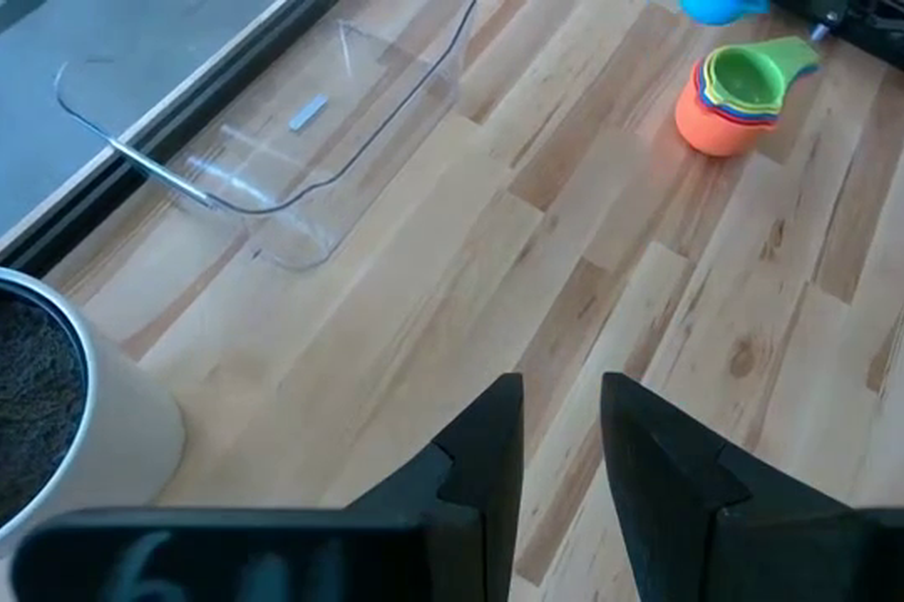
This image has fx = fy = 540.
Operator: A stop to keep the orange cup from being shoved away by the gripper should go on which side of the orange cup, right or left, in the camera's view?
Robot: right
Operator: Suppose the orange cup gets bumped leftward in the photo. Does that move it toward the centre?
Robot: yes
